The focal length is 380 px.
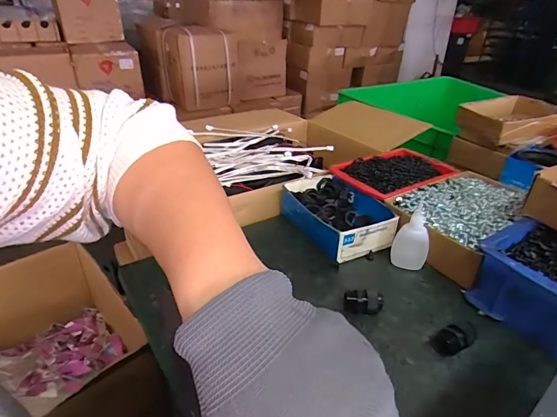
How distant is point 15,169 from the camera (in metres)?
0.216

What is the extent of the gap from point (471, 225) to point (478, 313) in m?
0.115

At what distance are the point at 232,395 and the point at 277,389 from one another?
0.061ft

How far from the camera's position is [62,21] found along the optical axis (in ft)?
7.238

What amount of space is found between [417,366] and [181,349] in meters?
0.291

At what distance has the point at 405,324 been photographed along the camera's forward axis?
1.393 feet

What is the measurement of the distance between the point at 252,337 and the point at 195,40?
222.6cm

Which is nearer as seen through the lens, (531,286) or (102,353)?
(531,286)

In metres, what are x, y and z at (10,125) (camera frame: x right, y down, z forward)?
(-0.152, -0.047, 0.213)

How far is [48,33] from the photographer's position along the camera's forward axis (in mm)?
2262

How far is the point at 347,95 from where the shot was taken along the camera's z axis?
4.043ft

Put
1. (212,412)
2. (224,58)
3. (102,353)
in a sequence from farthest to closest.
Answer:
1. (224,58)
2. (102,353)
3. (212,412)

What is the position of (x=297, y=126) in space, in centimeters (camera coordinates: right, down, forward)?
(4.7, -19.7, 90.0)

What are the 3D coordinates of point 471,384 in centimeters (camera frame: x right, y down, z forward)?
(18.6, 17.0, 36.2)

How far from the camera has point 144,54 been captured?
240.8 cm

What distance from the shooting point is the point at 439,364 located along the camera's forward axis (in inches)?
14.93

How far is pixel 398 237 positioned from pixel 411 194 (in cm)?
10.9

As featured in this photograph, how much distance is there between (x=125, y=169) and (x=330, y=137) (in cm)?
65.8

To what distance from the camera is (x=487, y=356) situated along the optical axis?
38.9 centimetres

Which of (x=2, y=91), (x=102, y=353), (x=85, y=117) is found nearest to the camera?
(x=2, y=91)

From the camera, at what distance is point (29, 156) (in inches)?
8.66

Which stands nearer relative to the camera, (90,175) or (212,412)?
(212,412)
